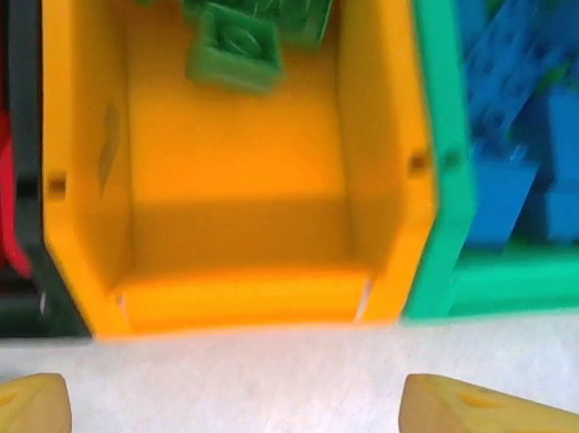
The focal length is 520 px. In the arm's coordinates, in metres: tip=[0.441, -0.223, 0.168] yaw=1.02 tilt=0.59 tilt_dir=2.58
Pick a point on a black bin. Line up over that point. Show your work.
Black bin: at (22, 63)
Spot straight below the gripper: (231, 334)
Offset right in the image ≈ -0.067 m
Offset up in the image ≈ 0.092 m
Image right, in the arm's axes = (cos(yaw), sin(yaw)) = (cos(1.02), sin(1.02)) = (0.523, 0.852)
Image up, in the arm's axes = (-sin(yaw), cos(yaw)) = (-0.852, 0.523)
Move = offset right × image right + offset up × image up = -0.067 × (0.523, 0.852) + 0.092 × (-0.852, 0.523) = (-0.113, -0.009) m
Target = tip + move = (0.441, -0.223) + (-0.113, -0.009) = (0.328, -0.232) m
Distance to move = √((-0.113)² + (-0.009)²) = 0.113 m
Lined up to begin with (within 0.02 m)? 0.113 ≥ 0.02, so no
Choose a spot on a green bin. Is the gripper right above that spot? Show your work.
Green bin: at (449, 223)
Spot straight below the gripper: (231, 334)
Offset right in the image ≈ 0.069 m
Offset up in the image ≈ 0.039 m
Image right, in the arm's axes = (cos(yaw), sin(yaw)) = (cos(1.02), sin(1.02)) = (0.523, 0.852)
Image up, in the arm's axes = (-sin(yaw), cos(yaw)) = (-0.852, 0.523)
Move = offset right × image right + offset up × image up = 0.069 × (0.523, 0.852) + 0.039 × (-0.852, 0.523) = (0.003, 0.079) m
Target = tip + move = (0.441, -0.223) + (0.003, 0.079) = (0.444, -0.144) m
Distance to move = √(0.003² + 0.079²) = 0.079 m
Lined up (within 0.02 m)? 0.079 ≥ 0.02, so no
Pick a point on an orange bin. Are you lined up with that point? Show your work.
Orange bin: at (239, 194)
Spot straight below the gripper: (231, 334)
Offset right in the image ≈ 0.004 m
Offset up in the image ≈ 0.060 m
Image right, in the arm's axes = (cos(yaw), sin(yaw)) = (cos(1.02), sin(1.02)) = (0.523, 0.852)
Image up, in the arm's axes = (-sin(yaw), cos(yaw)) = (-0.852, 0.523)
Move = offset right × image right + offset up × image up = 0.004 × (0.523, 0.852) + 0.060 × (-0.852, 0.523) = (-0.049, 0.035) m
Target = tip + move = (0.441, -0.223) + (-0.049, 0.035) = (0.392, -0.188) m
Distance to move = √((-0.049)² + 0.035²) = 0.060 m
Lined up (within 0.02 m)? 0.060 ≥ 0.02, so no
